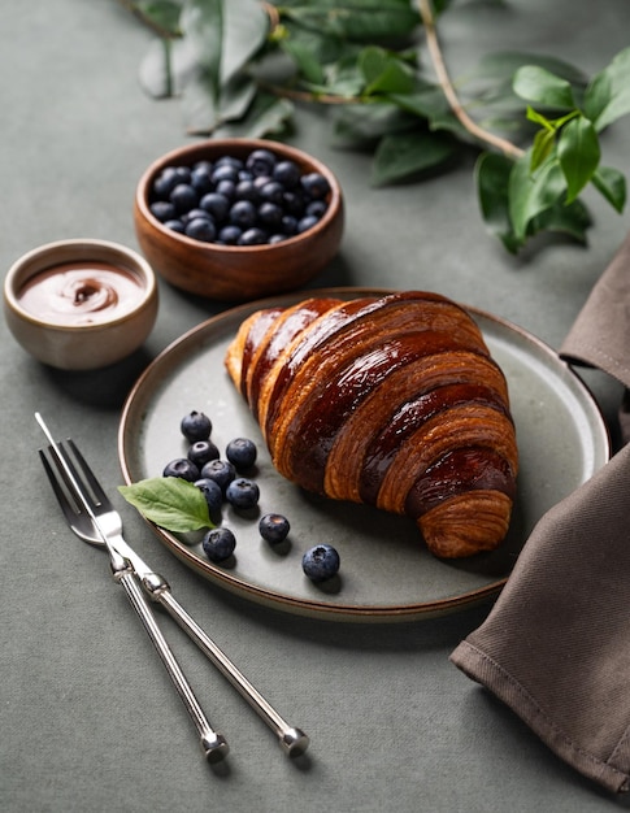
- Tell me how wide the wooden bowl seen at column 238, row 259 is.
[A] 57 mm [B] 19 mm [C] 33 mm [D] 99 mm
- [D] 99 mm
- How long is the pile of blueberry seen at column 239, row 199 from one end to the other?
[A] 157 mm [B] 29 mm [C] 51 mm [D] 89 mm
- [D] 89 mm
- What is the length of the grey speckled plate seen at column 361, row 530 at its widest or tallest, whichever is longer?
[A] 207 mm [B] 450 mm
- [A] 207 mm
